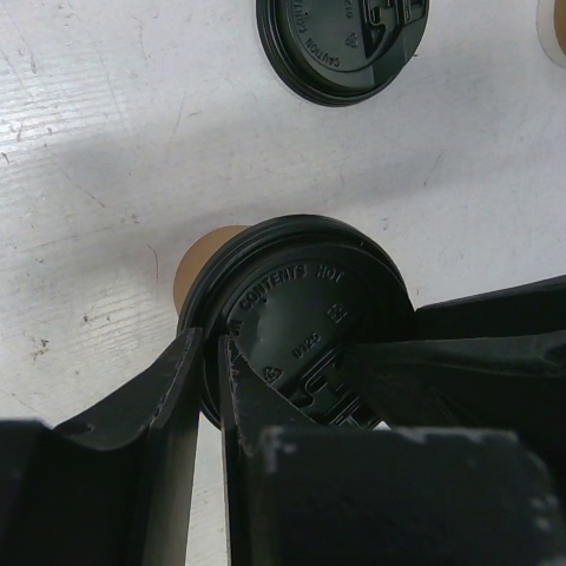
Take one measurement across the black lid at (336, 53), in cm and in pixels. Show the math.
Physical span ≈ 7.6 cm
Edges: (267, 53), (414, 53)
Apparent span = 414 - 267 = 147 px
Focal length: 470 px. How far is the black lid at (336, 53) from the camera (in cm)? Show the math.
Depth = focal length × physical span / apparent span = 470 × 7.6 / 147 = 24.3 cm
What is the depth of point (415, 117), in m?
0.266
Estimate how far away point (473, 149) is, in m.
0.285
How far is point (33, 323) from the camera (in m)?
0.230
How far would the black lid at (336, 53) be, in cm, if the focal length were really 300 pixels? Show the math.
Depth = focal length × physical span / apparent span = 300 × 7.6 / 147 = 15.5 cm
